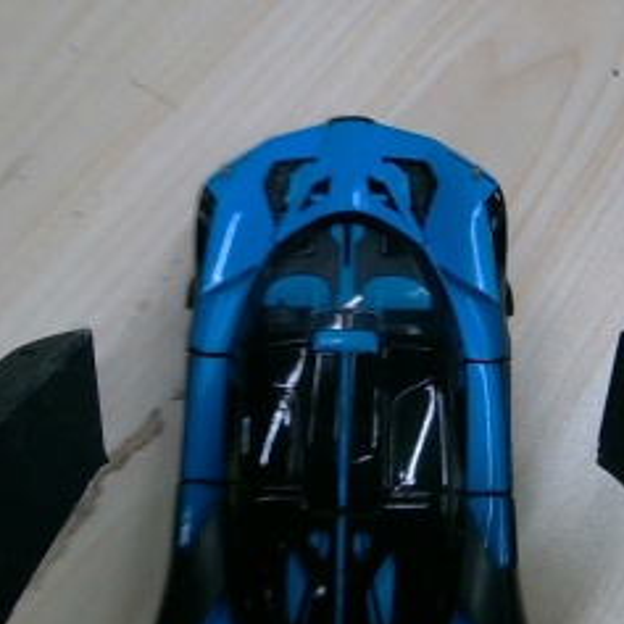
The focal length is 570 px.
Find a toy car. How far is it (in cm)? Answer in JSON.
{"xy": [343, 533], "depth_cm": 7.6}
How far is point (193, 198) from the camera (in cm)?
15.2
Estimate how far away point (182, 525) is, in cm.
7.9
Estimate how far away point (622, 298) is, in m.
0.132
